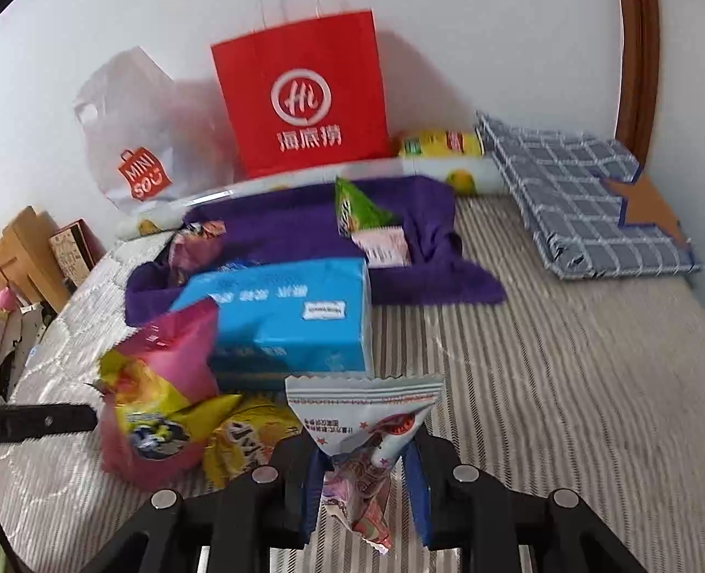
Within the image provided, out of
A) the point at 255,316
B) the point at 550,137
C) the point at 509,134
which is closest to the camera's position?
the point at 255,316

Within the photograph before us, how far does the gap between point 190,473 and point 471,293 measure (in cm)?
26.8

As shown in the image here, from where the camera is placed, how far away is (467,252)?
1.143 feet

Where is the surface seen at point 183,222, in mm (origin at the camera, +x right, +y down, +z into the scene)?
(-241, -98, 435)

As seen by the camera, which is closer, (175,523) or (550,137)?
(175,523)

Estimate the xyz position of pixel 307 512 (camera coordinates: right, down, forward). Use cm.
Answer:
(-1.1, 5.1, 6.3)

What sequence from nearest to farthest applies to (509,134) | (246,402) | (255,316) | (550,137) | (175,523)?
(175,523)
(246,402)
(255,316)
(509,134)
(550,137)

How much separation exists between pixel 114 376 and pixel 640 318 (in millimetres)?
442

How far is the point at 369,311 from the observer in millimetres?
248

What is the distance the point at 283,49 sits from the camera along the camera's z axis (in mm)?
367

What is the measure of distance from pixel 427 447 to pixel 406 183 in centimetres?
39.0

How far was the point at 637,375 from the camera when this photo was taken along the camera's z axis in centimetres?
19.6

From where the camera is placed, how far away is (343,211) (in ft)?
1.186

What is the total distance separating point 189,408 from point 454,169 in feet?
1.366

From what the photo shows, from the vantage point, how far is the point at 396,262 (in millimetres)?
308

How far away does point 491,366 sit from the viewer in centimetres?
23.2

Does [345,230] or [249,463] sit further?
[345,230]

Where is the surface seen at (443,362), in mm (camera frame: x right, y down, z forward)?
(68, 56, 241)

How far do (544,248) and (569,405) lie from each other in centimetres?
18.2

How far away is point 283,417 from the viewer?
186 mm

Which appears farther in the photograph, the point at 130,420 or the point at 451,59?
the point at 451,59

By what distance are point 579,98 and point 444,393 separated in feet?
1.953

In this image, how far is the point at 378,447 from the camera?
0.282 feet
